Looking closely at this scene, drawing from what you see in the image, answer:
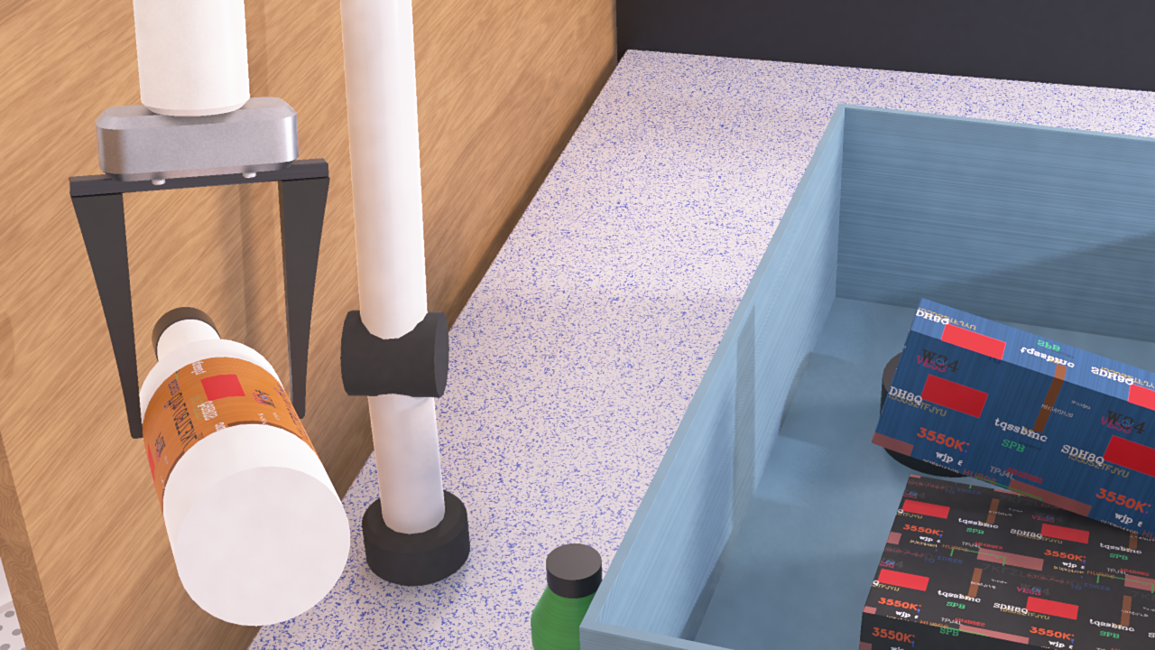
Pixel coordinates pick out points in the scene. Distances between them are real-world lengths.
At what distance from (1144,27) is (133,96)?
110.0 cm

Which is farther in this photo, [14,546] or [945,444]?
[945,444]

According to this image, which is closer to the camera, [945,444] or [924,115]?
[945,444]

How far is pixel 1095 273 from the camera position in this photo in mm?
1298

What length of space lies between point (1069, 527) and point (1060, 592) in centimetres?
7.3

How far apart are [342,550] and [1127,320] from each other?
86.7cm

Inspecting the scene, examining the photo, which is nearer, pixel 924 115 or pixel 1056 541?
pixel 1056 541

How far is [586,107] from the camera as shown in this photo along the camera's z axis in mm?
1748

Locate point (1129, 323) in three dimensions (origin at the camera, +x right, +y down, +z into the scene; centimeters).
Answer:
(41.8, -0.1, 131.0)

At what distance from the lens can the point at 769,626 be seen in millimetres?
1064

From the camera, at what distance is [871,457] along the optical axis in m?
1.205

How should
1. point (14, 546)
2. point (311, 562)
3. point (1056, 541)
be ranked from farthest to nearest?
point (1056, 541) > point (14, 546) > point (311, 562)

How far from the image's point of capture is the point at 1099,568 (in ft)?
3.281

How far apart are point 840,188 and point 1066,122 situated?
413 mm

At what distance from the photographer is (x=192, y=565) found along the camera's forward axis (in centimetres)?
58.8

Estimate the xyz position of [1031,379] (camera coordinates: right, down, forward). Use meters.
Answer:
(0.262, 0.032, 0.997)

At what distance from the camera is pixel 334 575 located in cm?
60.7

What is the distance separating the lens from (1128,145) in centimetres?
123.7

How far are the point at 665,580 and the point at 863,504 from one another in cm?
25.0

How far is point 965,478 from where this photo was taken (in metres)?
1.180

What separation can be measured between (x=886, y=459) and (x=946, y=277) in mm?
203

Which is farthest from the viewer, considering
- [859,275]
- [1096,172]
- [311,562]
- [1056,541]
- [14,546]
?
[859,275]

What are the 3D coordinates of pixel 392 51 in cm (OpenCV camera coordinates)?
(-10.4, -15.3, 97.1)
